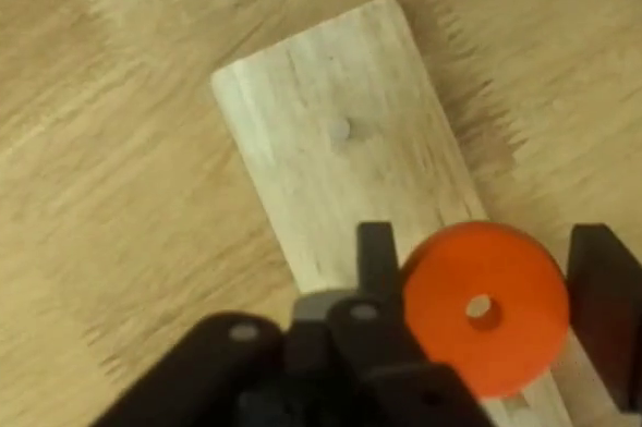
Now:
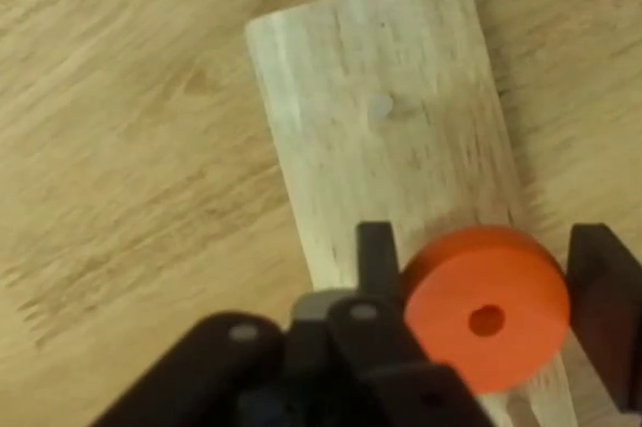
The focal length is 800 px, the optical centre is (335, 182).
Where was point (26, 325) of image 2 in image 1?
[107, 378]
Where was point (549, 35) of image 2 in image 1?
[564, 86]
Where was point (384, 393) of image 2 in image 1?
on the gripper
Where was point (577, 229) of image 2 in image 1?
on the gripper
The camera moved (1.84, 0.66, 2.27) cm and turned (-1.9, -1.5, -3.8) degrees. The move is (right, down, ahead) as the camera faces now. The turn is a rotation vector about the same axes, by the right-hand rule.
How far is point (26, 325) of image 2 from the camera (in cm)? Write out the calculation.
Match in image 1: (107, 378)
Lens distortion: small
Corrected for the turn = (107, 378) rotated by (1.9, 1.5, 3.8) degrees = (120, 334)
Parallax in x = 120 - 26 = 94 px
Pixels from centre = 120 - 335 = -215 px
Depth = (focal length · move right - pixels from centre · move ahead) / parallax = (800 · 1.84 - (-215) · 2.27) / 94 = (1472 - (-488.05)) / 94 = 1960.05 / 94 = 20.9 cm
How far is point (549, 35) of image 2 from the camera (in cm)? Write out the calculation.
Match in image 1: (564, 86)
Lens distortion: small
Corrected for the turn = (564, 86) rotated by (1.9, 1.5, 3.8) degrees = (595, 74)
Parallax in x = 595 - 549 = 46 px
Pixels from centre = 595 - 335 = 260 px
Depth = (focal length · move right - pixels from centre · move ahead) / parallax = (800 · 1.84 - 260 · 2.27) / 46 = (1472 - 590.2) / 46 = 881.8 / 46 = 19.2 cm
